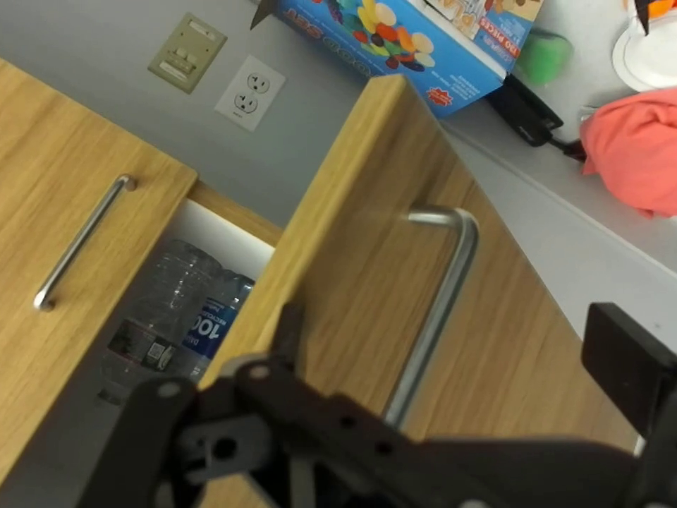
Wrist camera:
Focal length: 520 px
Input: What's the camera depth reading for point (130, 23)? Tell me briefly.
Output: 787 mm, roughly.
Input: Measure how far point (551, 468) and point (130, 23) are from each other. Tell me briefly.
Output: Roughly 872 mm.
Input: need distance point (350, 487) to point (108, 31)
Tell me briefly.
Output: Estimated: 859 mm.
